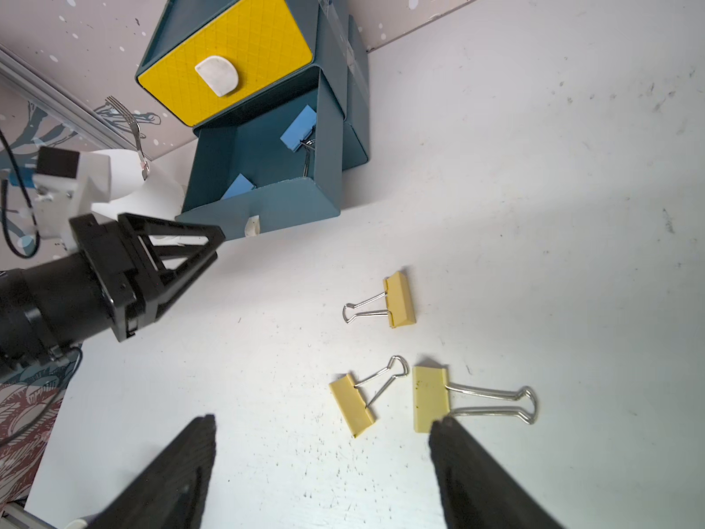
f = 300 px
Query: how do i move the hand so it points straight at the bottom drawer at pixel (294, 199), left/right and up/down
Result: 2.8cm to the left and 1.0cm up
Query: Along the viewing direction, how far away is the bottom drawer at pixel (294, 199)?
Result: 28.9cm
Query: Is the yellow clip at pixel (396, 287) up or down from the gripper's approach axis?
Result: down
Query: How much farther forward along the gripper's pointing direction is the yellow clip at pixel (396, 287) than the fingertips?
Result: 21.2cm
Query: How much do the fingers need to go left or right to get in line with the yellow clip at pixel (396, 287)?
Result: 8.0cm to the right
